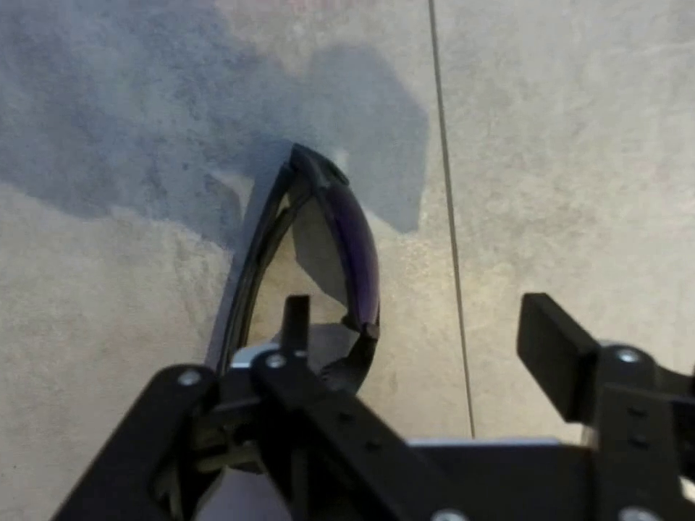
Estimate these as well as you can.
Prompt: How far away from the viewer does the surface at (132, 291) sit? [centimeters] Round it. Spell it out.
Response: Twenty centimetres.

Prompt: What's the z-distance of the surface at (239, 391) from the camera? [centimeters] Round it. Spell it out.
Response: Twelve centimetres.

Prompt: Please compute the straight-line distance between the surface at (132, 291) and the surface at (239, 391). [centimeters] Round it. Spell it out.
Response: Eleven centimetres.

Prompt: Estimate the distance that separates the surface at (227, 191) and the surface at (540, 325). [centimeters] Round it. Spell it out.
Response: Twelve centimetres.

Prompt: Out of the surface at (227, 191) and the surface at (674, 186), which is closer in?
Response: The surface at (227, 191).

Prompt: Compute the depth of the surface at (517, 145) in camera coordinates. [centimeters] Round it. Spell it out.
Response: Twenty-one centimetres.

